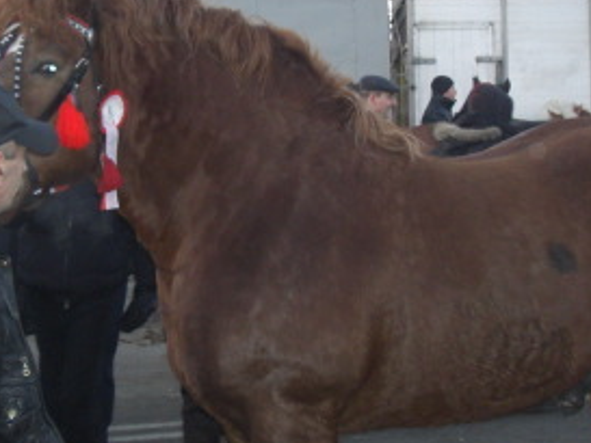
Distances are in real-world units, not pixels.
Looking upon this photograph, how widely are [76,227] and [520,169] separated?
2.02m

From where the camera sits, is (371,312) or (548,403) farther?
(548,403)

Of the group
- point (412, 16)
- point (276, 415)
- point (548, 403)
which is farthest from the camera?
point (412, 16)

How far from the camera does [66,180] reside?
3.52m

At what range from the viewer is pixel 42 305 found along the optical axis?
526 centimetres

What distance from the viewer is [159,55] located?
3652 millimetres

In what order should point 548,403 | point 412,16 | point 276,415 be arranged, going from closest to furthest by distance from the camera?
point 276,415 < point 548,403 < point 412,16

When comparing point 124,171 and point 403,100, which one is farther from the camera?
point 403,100

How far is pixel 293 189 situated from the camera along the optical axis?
3.60 m

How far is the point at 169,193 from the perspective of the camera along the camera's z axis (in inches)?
145

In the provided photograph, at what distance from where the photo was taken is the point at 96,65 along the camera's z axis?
3566 millimetres

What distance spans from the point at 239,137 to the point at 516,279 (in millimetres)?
954

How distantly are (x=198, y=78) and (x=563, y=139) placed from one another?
1360 millimetres

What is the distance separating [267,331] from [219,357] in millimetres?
163

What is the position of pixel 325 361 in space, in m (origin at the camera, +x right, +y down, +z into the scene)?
(0.09, 0.40, 3.44)

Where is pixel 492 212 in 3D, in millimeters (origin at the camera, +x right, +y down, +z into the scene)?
(615, -28, 3761)

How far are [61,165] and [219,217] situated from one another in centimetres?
50

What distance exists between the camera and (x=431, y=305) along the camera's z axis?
11.7 feet

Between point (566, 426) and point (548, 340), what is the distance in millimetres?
3704

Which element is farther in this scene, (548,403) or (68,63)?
(548,403)

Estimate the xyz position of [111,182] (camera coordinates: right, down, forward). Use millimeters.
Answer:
(-554, -118, 3587)

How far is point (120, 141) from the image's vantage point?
365 cm

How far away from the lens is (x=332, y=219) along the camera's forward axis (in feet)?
11.7
